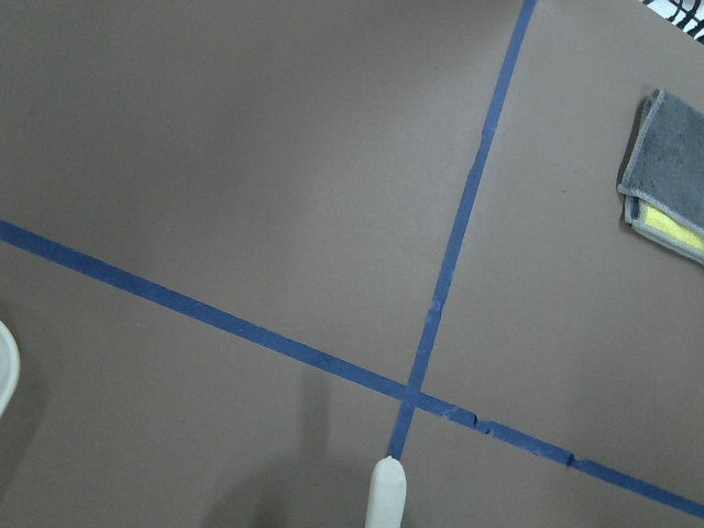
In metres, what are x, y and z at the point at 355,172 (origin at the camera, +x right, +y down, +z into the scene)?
(0.002, -0.063, 0.338)

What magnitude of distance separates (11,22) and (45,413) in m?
0.217

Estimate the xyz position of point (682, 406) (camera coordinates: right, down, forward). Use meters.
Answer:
(0.253, 0.107, 0.391)

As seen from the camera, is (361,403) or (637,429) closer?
(361,403)

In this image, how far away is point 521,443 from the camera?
34.2cm

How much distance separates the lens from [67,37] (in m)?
0.295

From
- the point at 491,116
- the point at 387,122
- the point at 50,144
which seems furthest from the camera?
the point at 491,116

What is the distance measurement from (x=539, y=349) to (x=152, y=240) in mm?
264

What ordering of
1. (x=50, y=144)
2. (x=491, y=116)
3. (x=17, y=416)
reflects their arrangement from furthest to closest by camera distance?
(x=491, y=116) → (x=50, y=144) → (x=17, y=416)

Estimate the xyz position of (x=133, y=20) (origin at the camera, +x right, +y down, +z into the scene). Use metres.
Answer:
(-0.133, -0.150, 0.309)

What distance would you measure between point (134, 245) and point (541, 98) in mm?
317

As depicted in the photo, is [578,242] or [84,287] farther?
[578,242]

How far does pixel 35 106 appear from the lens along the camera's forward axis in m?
0.283

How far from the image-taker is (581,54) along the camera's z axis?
1.386 ft

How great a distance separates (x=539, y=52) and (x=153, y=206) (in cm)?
31.8

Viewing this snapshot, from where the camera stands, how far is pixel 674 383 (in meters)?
0.393

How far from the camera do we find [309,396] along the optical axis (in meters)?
0.303

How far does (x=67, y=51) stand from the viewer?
0.963 feet

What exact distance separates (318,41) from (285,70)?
0.034m

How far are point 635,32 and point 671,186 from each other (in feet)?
0.485

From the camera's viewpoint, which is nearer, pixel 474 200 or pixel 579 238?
pixel 474 200

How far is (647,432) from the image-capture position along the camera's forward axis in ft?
1.235

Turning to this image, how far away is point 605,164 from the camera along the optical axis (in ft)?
1.345
